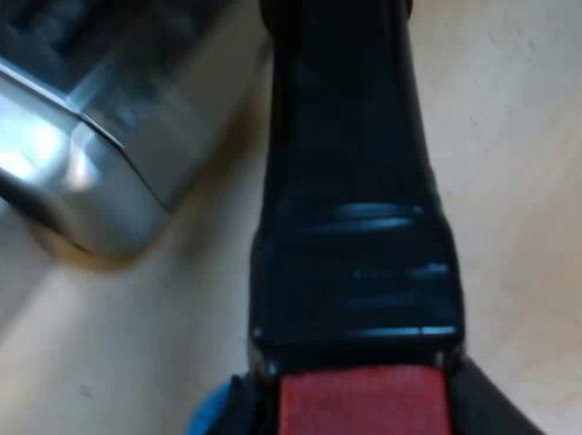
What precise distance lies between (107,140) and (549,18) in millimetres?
197

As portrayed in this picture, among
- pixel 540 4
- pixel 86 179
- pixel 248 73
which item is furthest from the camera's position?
pixel 540 4

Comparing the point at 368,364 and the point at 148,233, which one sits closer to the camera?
the point at 368,364

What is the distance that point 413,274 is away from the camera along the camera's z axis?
90 mm

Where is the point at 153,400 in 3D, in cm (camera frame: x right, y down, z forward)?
(-4.4, 5.9, 23.0)

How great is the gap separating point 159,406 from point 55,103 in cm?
9.8

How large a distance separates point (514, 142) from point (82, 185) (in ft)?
0.534

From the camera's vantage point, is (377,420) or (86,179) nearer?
(377,420)

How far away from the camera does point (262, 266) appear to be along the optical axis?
0.300ft

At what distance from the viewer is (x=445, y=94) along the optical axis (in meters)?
0.283

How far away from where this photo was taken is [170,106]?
0.221m

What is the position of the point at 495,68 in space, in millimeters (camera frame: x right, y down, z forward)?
(83, -61, 289)

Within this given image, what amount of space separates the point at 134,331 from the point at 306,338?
6.45 inches

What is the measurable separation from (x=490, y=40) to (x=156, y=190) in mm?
155

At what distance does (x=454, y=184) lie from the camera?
0.874 ft

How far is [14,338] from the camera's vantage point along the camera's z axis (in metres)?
0.237

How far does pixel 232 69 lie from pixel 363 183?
0.514ft

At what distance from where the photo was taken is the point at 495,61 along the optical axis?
29.0 cm

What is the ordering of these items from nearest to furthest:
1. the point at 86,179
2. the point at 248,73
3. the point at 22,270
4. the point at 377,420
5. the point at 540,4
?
the point at 377,420 < the point at 86,179 < the point at 22,270 < the point at 248,73 < the point at 540,4

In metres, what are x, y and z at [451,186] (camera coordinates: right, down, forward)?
(0.061, -0.012, 0.266)

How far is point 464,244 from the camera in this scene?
0.257 meters

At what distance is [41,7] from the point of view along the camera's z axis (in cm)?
22.1

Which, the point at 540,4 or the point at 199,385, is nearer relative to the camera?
the point at 199,385
